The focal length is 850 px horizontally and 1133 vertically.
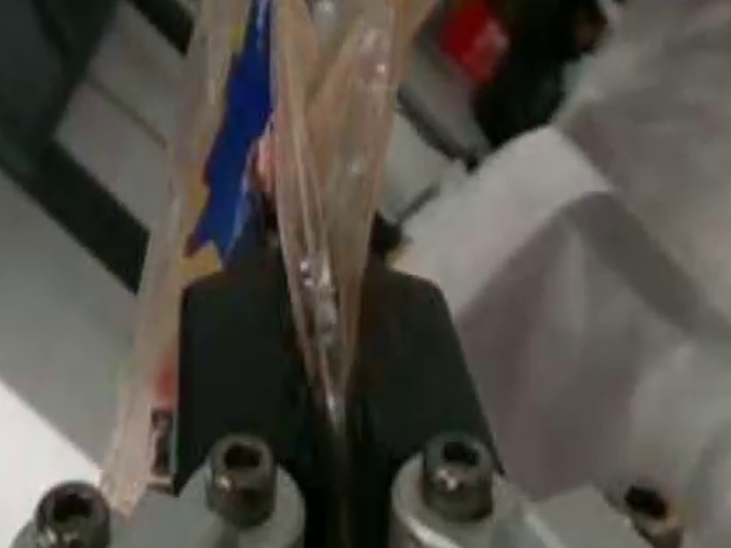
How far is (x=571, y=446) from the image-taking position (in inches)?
13.65

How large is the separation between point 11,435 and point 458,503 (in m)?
0.81

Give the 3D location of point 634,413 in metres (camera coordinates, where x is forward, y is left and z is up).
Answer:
(0.347, -0.100, -0.040)

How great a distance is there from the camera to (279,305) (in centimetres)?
12.0

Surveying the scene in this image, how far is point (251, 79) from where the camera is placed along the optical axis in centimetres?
14.3

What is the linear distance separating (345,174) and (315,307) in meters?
0.02

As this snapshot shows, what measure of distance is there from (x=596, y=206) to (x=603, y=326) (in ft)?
0.13

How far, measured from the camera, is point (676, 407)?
347mm

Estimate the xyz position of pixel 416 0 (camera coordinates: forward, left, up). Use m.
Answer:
(0.135, -0.007, 0.032)

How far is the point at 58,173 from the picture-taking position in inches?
32.12

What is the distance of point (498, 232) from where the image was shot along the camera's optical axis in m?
0.33

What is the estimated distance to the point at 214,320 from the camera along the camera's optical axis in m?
0.12

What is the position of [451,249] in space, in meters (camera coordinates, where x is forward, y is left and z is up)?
(0.338, -0.031, 0.007)

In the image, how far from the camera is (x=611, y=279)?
0.33 metres

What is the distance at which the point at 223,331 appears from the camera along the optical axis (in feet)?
0.38
